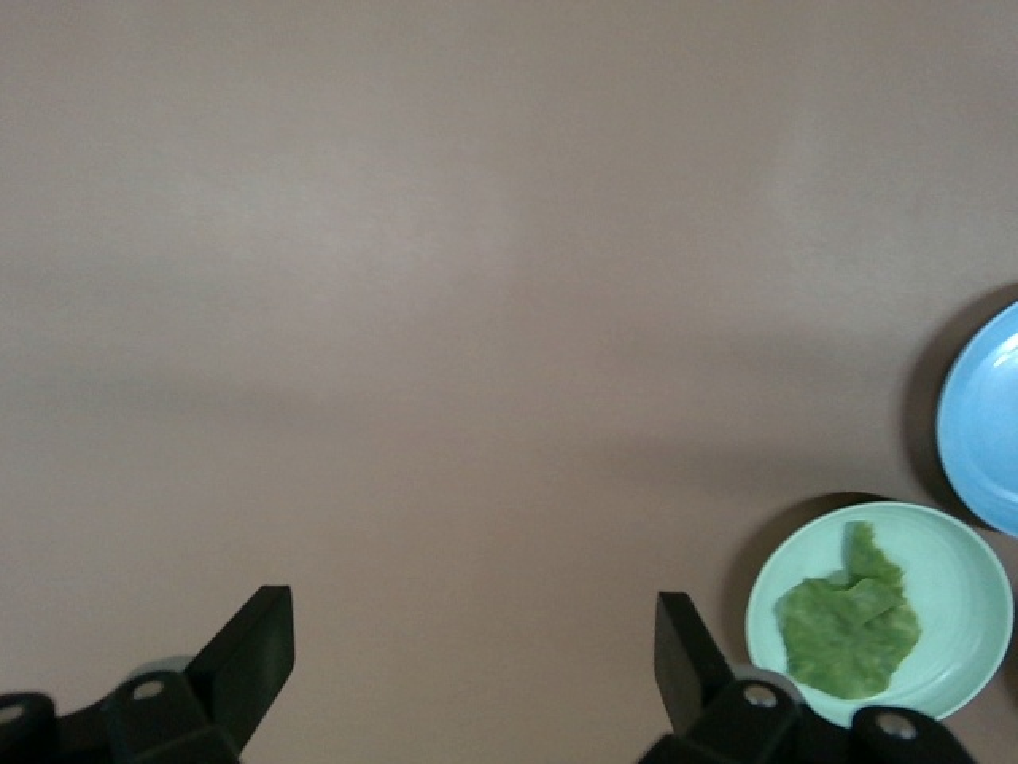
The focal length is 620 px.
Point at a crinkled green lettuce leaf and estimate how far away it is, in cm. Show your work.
Location: (850, 624)
Opposite edges: (799, 681), (901, 569)
Size in the image = sqrt((901 - 799)^2 + (681 - 569)^2) = 151 px
True size: about 12.5 cm
Depth = focal length * true size / size in the image = 620 * 12.5 / 151 = 51.3 cm
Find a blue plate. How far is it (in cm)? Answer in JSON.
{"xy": [977, 417], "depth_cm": 46.6}
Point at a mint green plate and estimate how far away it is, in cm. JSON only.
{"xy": [956, 580], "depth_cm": 48.4}
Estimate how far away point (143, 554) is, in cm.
54.3
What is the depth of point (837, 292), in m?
0.466
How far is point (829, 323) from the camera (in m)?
0.470
